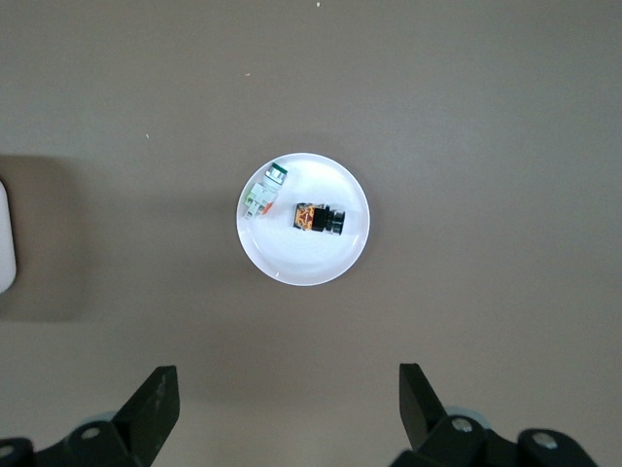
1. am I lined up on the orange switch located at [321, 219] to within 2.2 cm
no
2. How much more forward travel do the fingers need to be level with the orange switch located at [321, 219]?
34.6 cm
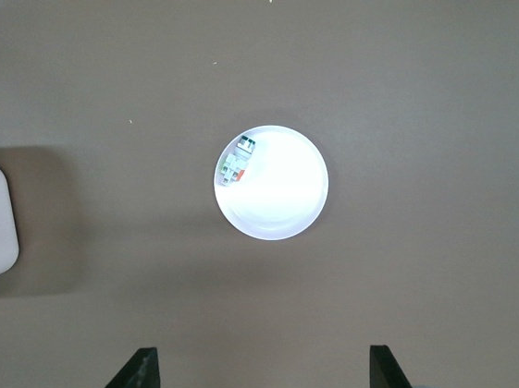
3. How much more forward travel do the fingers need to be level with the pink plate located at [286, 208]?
43.9 cm
